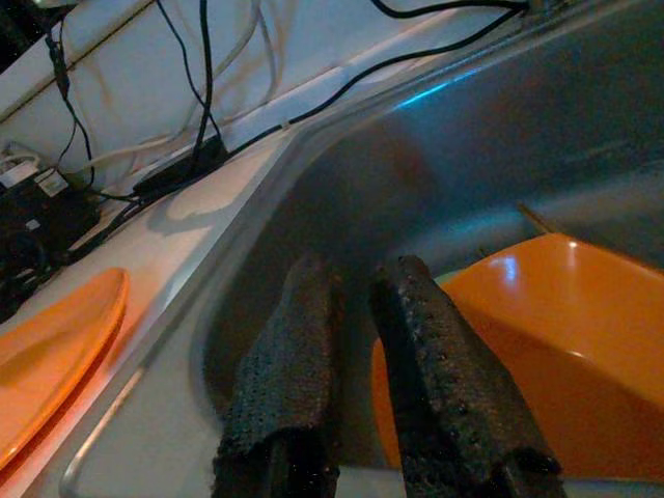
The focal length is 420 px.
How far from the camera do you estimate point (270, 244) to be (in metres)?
0.307

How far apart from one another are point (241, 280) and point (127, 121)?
1.426 ft

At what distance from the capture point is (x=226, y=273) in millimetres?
268

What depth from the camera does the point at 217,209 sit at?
15.65 inches

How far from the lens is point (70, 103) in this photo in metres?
0.583

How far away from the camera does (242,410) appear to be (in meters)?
0.060

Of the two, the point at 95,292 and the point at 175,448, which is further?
the point at 95,292

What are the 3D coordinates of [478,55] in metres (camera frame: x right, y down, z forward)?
(0.131, -0.169, 0.365)

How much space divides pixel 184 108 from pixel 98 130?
0.163 m

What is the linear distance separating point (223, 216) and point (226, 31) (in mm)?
240

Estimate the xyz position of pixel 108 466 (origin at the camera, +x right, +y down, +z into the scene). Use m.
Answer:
(-0.089, 0.088, 0.162)

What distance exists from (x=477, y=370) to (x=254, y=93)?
517 millimetres

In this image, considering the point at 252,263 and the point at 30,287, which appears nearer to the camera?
the point at 252,263

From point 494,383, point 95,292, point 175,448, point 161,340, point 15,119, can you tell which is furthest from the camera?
point 15,119

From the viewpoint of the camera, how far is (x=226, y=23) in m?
0.462

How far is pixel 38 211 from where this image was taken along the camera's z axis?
1.979ft

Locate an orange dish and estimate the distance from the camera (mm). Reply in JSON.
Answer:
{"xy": [529, 343], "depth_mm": 297}

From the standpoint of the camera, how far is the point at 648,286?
0.793ft
